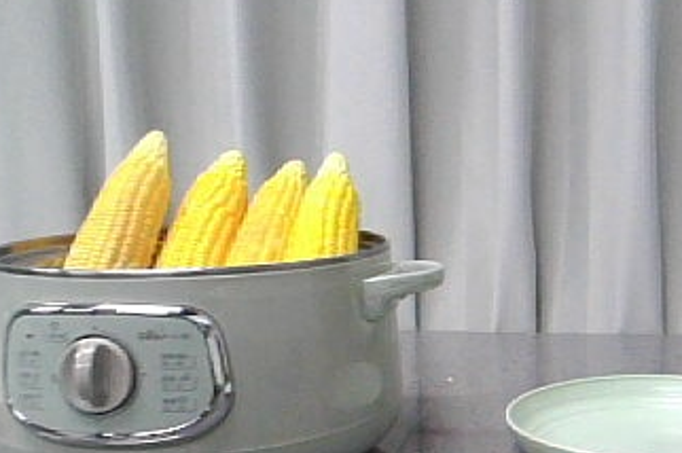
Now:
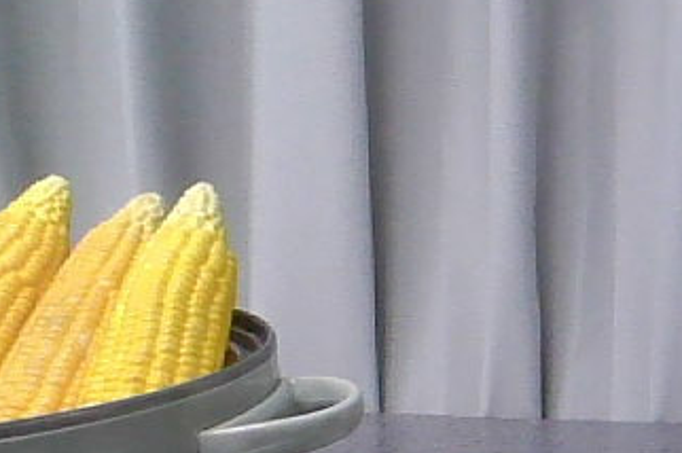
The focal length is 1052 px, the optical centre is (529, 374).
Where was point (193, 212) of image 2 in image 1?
[335, 169]
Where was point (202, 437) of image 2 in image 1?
[363, 282]
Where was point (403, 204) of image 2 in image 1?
[435, 175]
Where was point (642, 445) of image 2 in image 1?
[609, 346]
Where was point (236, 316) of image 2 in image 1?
[360, 233]
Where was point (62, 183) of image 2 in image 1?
[239, 154]
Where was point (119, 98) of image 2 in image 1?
[228, 99]
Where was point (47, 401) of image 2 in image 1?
hidden
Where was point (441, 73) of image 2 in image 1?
[462, 79]
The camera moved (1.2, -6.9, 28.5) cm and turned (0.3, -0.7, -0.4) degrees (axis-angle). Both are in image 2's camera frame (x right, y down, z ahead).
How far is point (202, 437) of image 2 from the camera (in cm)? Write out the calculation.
Match in image 1: (363, 282)
Lens distortion: small
Corrected for the turn = (363, 282) rotated by (-0.3, 0.7, 0.4) degrees = (377, 287)
Parallax in x = 377 − 202 = 175 px
Pixels from centre = 377 − 529 = -152 px
Depth = (focal length × move right − pixels from centre × move ahead) / parallax = (1052 × 1.2 − (-152) × 28.5) / 175 = (1262.4 − (-4332)) / 175 = 5594.4 / 175 = 32.0 cm
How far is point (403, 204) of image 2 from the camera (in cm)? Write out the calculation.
Match in image 1: (435, 175)
Lens distortion: small
Corrected for the turn = (435, 175) rotated by (-0.3, 0.7, 0.4) degrees = (449, 180)
Parallax in x = 449 − 403 = 46 px
Pixels from centre = 449 − 529 = -80 px
Depth = (focal length × move right − pixels from centre × move ahead) / parallax = (1052 × 1.2 − (-80) × 28.5) / 46 = (1262.4 − (-2280)) / 46 = 3542.4 / 46 = 77.0 cm
